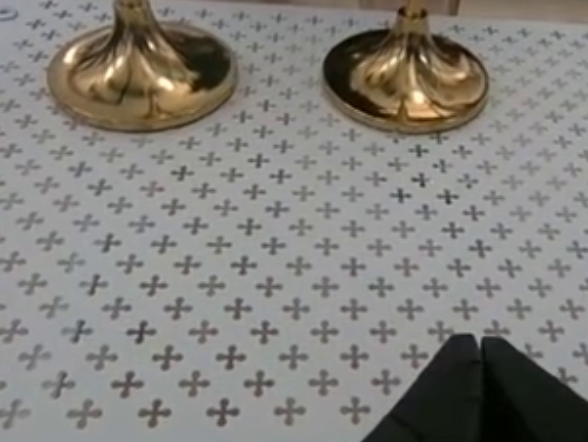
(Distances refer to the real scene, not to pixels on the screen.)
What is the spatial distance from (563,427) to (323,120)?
7.31 inches

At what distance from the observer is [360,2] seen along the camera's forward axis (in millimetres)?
583

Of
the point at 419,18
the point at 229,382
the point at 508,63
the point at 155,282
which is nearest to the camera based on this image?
the point at 229,382

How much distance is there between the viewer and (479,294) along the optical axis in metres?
0.180

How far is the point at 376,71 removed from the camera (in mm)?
241

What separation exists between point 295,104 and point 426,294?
10.0 centimetres

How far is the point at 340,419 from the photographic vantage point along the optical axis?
0.507 feet

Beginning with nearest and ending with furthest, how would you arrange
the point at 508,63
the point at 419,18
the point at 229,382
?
1. the point at 229,382
2. the point at 419,18
3. the point at 508,63

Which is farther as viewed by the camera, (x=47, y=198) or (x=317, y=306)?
(x=47, y=198)

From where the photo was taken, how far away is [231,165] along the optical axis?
224 mm

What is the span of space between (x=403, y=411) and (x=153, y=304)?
12.1 centimetres

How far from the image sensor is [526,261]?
0.188 metres

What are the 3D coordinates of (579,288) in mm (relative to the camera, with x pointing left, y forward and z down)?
(-86, 179, 20)

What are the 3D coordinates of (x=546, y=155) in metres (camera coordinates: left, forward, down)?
(-0.093, 0.224, -0.025)

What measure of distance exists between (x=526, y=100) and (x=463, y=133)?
0.037 metres

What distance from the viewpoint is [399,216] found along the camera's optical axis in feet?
0.670

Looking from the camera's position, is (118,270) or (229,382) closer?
(229,382)

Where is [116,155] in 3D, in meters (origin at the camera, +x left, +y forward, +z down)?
(0.057, 0.228, -0.021)

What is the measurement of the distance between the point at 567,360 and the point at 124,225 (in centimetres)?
13.6

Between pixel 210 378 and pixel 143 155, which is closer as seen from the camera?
pixel 210 378

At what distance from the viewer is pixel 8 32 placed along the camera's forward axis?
0.923 feet

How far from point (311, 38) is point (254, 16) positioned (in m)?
0.029

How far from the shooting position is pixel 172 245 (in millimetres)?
198
